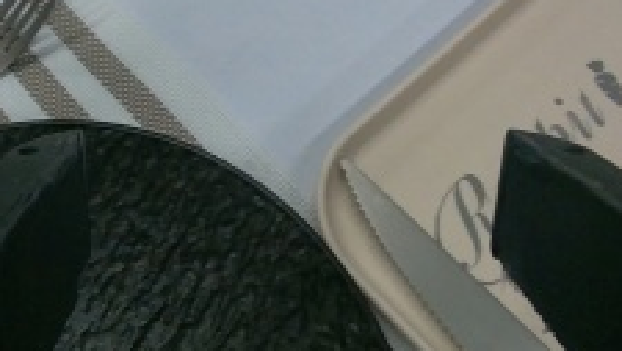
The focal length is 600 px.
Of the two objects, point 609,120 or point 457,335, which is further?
point 609,120

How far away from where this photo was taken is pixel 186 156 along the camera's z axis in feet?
0.617

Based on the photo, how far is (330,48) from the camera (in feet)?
0.779

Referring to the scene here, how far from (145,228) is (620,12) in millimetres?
206

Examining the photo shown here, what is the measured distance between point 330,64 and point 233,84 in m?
0.039

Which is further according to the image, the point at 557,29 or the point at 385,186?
the point at 557,29

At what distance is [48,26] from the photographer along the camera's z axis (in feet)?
0.755

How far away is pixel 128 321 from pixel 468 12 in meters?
0.177

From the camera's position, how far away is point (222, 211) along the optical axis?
18.7 centimetres

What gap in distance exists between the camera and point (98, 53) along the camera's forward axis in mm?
227

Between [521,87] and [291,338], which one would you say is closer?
[291,338]

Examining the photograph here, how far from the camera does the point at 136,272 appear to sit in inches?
7.33

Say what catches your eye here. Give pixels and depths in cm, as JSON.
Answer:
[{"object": "black plate", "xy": [211, 302], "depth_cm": 18.3}]

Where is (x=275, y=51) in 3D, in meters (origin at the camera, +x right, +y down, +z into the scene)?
(-0.015, -0.049, 0.235)

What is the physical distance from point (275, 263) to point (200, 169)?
3.7 centimetres

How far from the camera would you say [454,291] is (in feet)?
0.667

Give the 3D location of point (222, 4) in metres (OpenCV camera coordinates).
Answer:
(-0.037, -0.071, 0.241)

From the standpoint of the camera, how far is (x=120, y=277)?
0.610 ft
